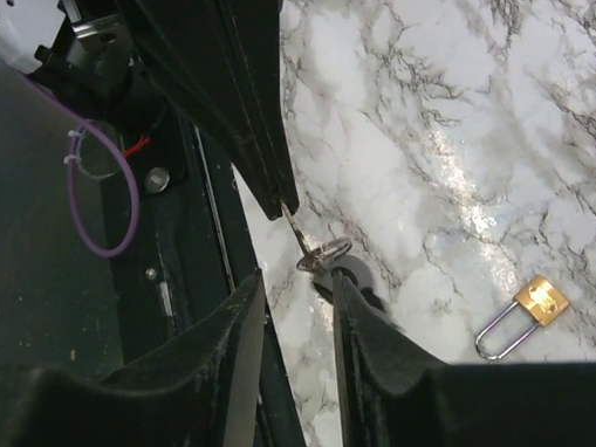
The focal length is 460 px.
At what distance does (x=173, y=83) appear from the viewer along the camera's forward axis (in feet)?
0.57

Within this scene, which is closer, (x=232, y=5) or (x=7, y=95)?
(x=232, y=5)

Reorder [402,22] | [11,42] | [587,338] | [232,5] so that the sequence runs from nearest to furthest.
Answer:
[232,5] < [587,338] < [11,42] < [402,22]

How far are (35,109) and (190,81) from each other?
1.844 ft

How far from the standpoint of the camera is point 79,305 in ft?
1.62

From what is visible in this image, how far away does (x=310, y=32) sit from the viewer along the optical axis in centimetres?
48.9

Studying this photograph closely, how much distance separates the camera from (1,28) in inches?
14.35

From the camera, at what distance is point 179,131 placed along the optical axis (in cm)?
50.7

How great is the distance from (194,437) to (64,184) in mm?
562

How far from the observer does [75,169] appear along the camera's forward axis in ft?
1.83

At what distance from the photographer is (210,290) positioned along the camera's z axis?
0.44 metres

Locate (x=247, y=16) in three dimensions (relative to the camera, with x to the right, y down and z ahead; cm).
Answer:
(-1.4, -5.9, 13.2)

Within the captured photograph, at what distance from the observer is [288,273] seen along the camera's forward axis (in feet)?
1.37

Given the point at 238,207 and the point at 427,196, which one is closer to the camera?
the point at 427,196

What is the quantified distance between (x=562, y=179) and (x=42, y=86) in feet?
1.49

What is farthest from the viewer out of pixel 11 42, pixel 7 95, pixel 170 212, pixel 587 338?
pixel 7 95

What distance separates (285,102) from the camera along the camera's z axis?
1.557 ft

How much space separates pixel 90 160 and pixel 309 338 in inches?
13.60

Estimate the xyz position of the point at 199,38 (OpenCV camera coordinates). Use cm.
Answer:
(-2.8, -5.2, 13.0)

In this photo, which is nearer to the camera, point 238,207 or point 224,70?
point 224,70

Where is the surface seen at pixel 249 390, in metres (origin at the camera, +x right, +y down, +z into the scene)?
(-0.012, 0.041, 0.112)

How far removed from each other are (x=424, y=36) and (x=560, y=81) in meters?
0.13

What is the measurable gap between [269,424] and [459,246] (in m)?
0.22
